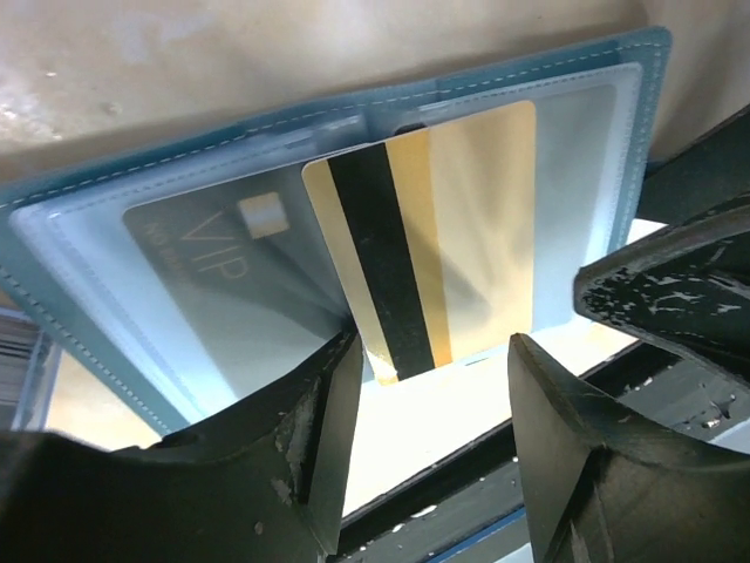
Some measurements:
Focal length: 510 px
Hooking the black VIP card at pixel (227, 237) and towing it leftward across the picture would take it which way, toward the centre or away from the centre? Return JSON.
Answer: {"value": "away from the centre"}
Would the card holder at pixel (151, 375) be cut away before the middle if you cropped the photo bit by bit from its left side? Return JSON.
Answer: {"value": "yes"}
